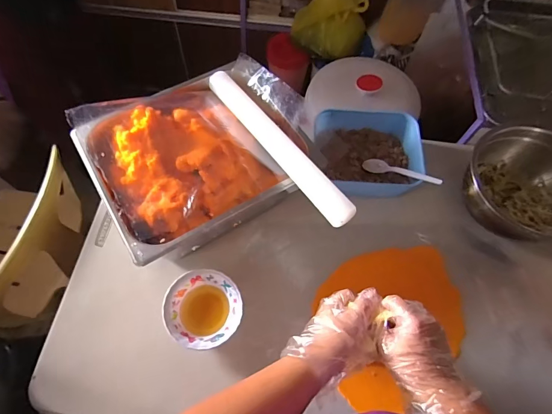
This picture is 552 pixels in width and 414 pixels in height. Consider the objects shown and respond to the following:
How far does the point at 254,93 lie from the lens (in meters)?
0.593

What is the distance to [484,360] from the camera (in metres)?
0.576

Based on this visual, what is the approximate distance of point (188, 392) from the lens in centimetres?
52.2

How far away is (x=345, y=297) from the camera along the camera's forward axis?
461 millimetres

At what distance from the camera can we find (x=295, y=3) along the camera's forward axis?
47.62 inches

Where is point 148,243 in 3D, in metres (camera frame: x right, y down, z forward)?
(-0.175, 0.050, 0.444)

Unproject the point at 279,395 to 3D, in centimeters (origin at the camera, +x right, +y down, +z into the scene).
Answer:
(0.2, 19.9, 35.4)

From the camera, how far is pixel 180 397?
0.519 meters

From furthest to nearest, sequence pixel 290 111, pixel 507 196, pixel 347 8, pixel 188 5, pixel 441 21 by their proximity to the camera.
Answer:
pixel 188 5 > pixel 347 8 > pixel 441 21 > pixel 507 196 > pixel 290 111

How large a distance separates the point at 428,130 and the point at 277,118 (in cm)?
62.9

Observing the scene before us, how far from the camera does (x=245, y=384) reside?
35.2 centimetres

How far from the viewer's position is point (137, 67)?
123.1 centimetres

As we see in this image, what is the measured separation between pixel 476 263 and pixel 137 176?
580 mm

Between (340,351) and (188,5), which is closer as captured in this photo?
(340,351)

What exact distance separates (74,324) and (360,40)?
1.162 meters

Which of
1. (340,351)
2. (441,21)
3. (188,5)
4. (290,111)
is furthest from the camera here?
(188,5)

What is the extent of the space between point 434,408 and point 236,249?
14.06 inches

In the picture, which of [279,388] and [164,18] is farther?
[164,18]

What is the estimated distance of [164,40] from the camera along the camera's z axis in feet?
4.072

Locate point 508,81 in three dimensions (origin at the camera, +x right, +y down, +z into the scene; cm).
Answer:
(48.0, -26.1, 74.5)

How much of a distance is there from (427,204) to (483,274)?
14.9 cm

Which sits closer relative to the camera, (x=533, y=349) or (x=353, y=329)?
(x=353, y=329)

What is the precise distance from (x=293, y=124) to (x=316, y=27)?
0.746 meters
